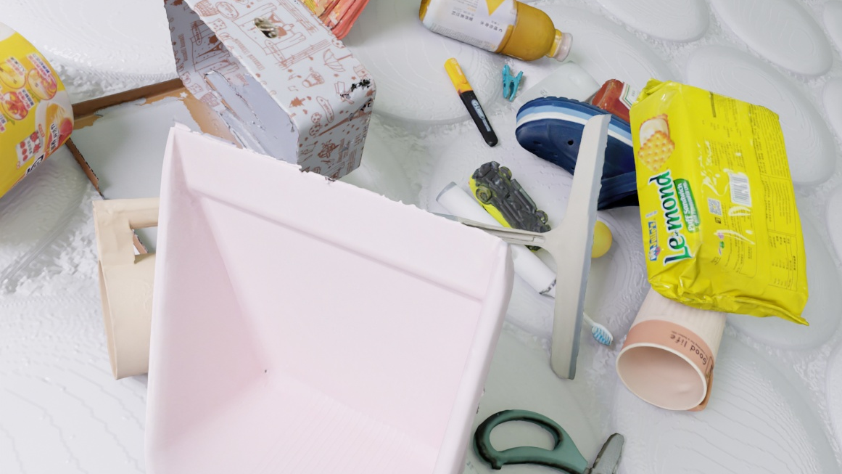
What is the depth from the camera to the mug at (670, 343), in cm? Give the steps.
Opposite edges: (687, 306), (654, 405)
Actual span across the line of sight: about 10.2 cm
Span in pixels = sqrt((687 - 654)^2 + (405 - 306)^2) = 104 px
Focal length: about 670 px
Depth = focal length * actual span / span in pixels = 670 * 10.2 / 104 = 65.7 cm
